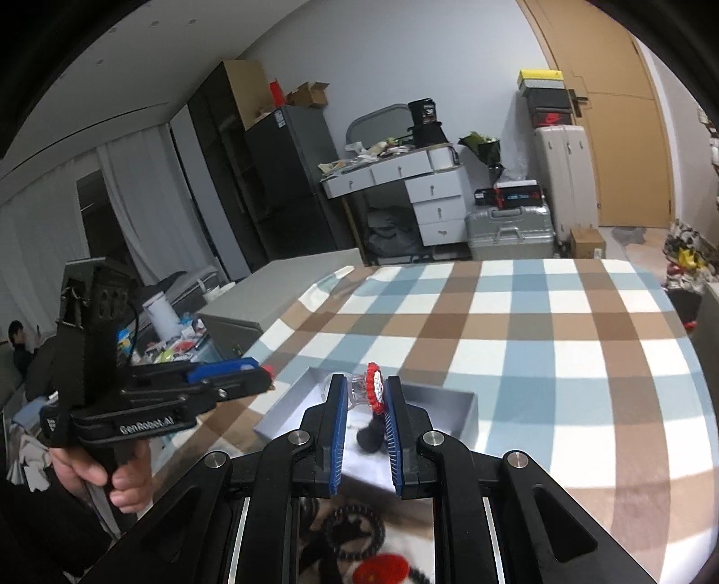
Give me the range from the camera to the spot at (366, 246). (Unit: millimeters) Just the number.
2135

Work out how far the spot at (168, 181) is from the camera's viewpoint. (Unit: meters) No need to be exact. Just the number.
2.44

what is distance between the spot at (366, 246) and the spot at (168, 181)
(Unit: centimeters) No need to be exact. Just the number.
264

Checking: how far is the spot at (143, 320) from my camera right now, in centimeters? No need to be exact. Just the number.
126

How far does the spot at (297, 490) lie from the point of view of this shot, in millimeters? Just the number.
64

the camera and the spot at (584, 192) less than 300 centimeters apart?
Yes.

